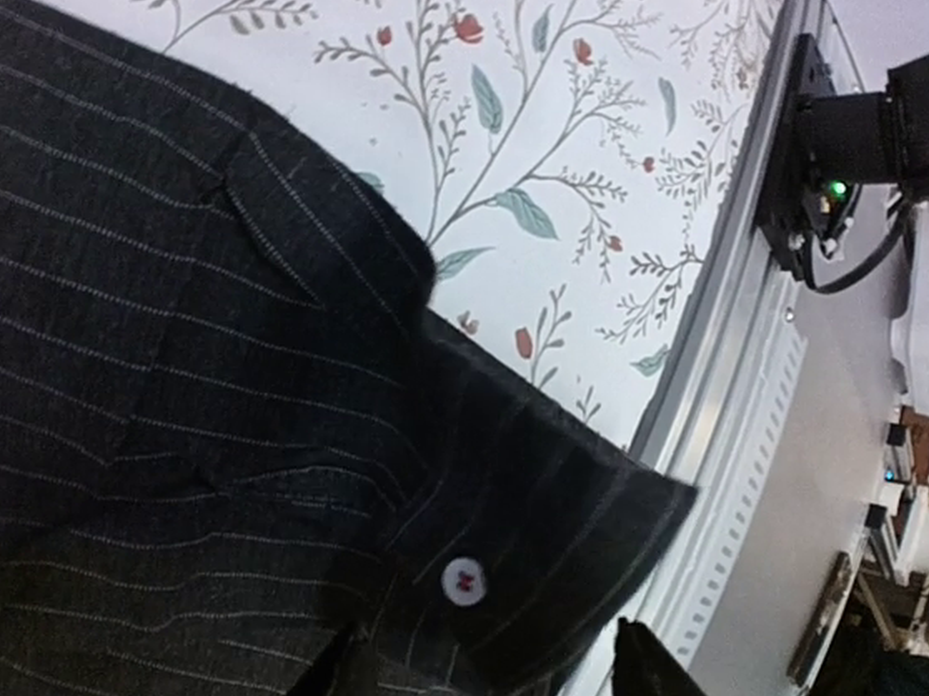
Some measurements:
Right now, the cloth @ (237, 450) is 7.4 cm from the gripper tips.
